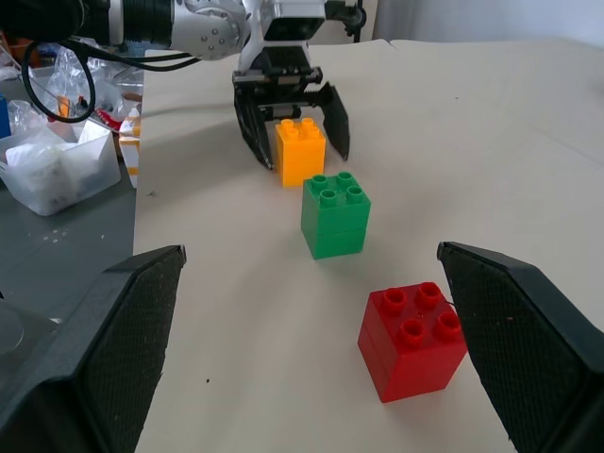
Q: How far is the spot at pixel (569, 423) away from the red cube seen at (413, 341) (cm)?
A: 7.6
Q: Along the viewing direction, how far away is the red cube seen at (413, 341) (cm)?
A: 13.4
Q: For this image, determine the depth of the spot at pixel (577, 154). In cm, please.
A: 34.5
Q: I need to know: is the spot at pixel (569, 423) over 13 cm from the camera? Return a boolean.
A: false
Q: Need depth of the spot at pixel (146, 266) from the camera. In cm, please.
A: 8.0
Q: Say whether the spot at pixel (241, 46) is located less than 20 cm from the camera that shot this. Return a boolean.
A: false
